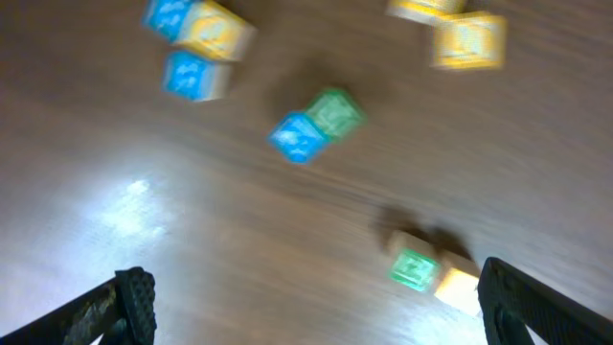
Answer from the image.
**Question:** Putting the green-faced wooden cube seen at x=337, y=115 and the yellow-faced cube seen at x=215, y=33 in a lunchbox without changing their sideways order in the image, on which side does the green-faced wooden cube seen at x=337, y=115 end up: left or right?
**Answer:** Right

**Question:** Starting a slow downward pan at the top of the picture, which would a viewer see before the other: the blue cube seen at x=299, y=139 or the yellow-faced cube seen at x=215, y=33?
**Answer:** The yellow-faced cube

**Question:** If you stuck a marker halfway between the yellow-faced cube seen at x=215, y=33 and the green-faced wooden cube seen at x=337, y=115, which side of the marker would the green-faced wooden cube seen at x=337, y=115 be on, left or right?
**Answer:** Right

